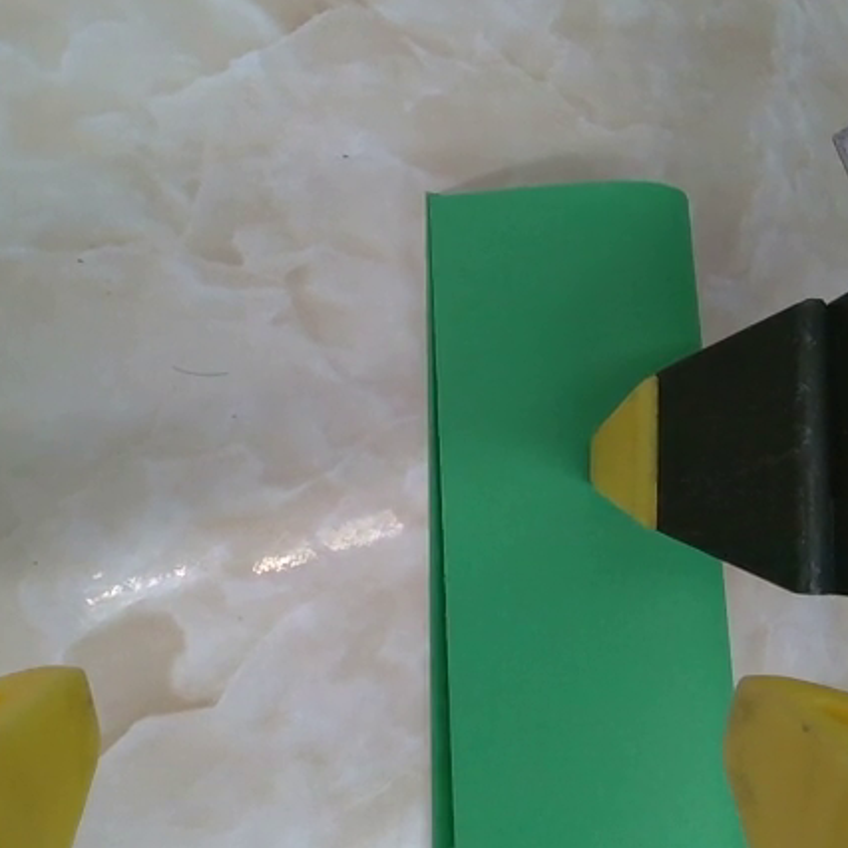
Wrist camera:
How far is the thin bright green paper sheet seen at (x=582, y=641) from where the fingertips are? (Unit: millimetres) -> 137 millimetres
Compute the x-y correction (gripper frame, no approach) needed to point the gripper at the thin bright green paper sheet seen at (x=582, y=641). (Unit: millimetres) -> 47 millimetres to the right, 79 millimetres down
